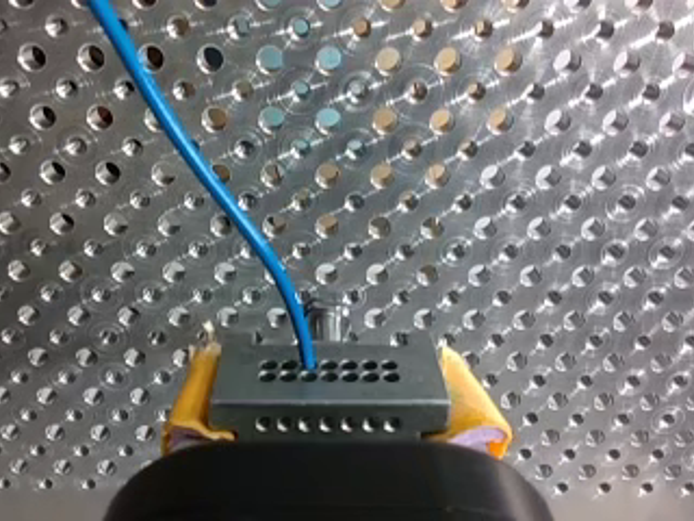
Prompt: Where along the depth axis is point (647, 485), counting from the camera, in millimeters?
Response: 314 mm

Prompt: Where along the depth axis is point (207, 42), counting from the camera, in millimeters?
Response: 220 mm

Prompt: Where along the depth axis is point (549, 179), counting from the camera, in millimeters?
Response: 246 mm

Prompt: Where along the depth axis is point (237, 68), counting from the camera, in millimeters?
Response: 224 mm

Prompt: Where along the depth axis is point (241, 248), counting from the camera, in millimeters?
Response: 252 mm

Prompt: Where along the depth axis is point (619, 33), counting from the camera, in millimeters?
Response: 224 mm

